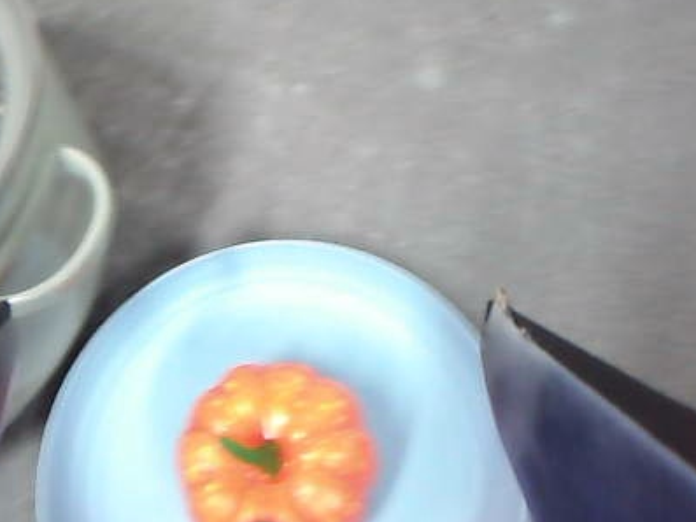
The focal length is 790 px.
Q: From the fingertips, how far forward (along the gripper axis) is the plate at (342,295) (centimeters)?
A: 21.6 cm.
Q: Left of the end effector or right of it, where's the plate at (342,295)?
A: Right.
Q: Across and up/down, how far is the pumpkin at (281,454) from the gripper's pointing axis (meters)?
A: 0.012 m right, then 0.134 m down.
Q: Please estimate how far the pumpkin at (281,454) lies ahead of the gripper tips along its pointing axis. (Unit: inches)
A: 4.8 in.
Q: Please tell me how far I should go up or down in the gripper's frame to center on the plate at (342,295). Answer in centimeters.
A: 12.1 cm down.
